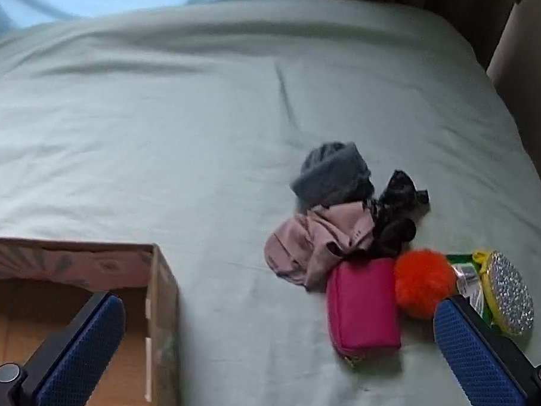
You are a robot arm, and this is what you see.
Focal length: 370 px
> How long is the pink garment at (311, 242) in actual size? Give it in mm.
109
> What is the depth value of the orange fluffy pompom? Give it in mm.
307
